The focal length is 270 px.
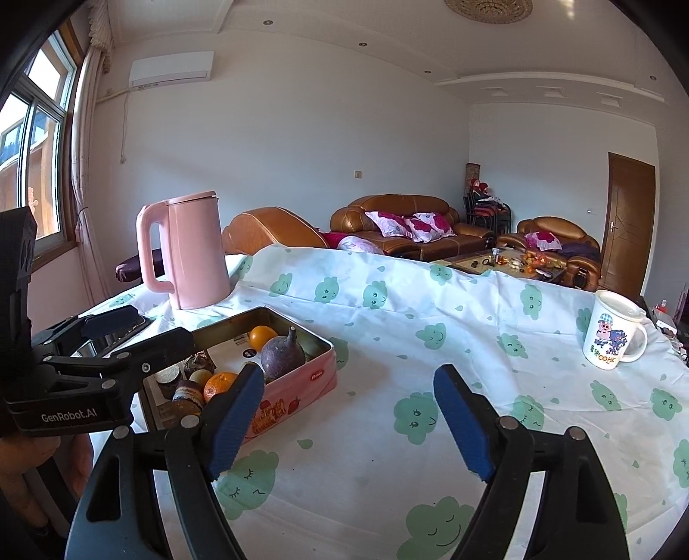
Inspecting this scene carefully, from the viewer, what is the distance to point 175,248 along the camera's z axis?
404mm

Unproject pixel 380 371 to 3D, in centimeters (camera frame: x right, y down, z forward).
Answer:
(3.8, 8.7, 29.8)

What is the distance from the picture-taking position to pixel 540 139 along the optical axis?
2.791m

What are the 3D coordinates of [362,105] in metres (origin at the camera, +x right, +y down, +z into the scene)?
(0.181, -2.319, 2.597)

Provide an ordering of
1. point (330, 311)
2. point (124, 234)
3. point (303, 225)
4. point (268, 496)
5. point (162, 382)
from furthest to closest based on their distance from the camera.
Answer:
point (124, 234) > point (303, 225) > point (330, 311) > point (162, 382) > point (268, 496)

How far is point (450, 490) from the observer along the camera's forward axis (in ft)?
0.502

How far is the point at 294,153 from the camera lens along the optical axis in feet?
7.834

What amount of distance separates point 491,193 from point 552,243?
1.704 metres

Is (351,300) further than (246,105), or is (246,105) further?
(246,105)

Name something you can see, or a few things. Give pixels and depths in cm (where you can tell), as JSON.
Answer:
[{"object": "white cartoon mug", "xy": [612, 336]}, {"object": "white cloth", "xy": [431, 328], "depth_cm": 38.8}]

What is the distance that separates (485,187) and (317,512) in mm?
4668

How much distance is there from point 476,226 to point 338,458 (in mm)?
3882

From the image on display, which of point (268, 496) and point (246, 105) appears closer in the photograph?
point (268, 496)

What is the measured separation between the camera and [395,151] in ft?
10.094

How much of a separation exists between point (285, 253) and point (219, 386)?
0.379m

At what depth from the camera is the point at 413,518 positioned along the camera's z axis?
0.445 feet

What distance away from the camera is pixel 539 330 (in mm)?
358

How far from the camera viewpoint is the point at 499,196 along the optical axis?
3.735m
